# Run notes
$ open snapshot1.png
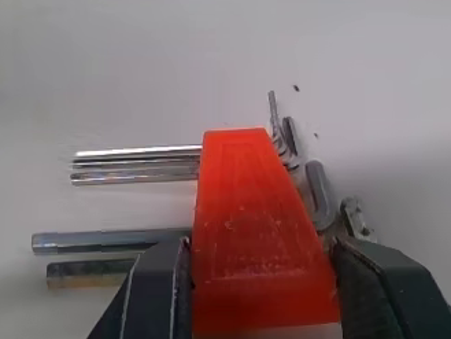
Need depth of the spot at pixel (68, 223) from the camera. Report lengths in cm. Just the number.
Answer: 11
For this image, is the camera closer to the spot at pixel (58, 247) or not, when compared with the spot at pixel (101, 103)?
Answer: yes
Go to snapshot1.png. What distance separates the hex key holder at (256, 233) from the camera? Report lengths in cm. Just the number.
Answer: 10
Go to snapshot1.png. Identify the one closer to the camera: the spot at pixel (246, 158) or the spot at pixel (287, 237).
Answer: spot at pixel (287, 237)
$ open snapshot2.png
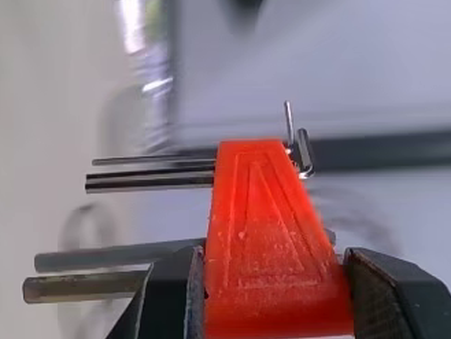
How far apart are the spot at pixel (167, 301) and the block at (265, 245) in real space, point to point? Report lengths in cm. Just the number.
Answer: 4
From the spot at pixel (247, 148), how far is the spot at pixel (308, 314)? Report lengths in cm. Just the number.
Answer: 6
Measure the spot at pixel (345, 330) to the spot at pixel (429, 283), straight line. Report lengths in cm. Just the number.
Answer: 2
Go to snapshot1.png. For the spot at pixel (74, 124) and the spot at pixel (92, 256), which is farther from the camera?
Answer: spot at pixel (74, 124)
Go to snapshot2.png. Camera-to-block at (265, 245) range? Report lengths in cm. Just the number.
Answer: 11
